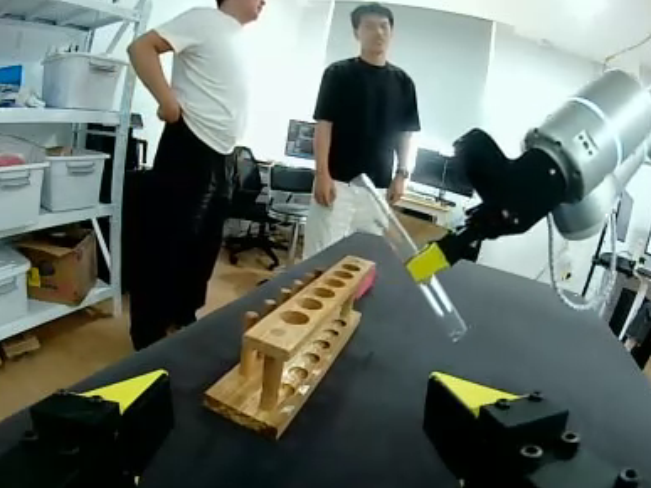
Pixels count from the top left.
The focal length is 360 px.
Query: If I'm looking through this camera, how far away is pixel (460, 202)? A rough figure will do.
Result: About 268 centimeters.
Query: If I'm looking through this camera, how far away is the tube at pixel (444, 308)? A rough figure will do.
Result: About 35 centimeters.
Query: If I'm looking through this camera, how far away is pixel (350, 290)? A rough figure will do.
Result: About 35 centimeters.
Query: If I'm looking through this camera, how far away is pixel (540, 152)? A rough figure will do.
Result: About 31 centimeters.
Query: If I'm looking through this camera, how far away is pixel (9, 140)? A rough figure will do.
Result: About 77 centimeters.
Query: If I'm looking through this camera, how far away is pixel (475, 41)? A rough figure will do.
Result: About 234 centimeters.
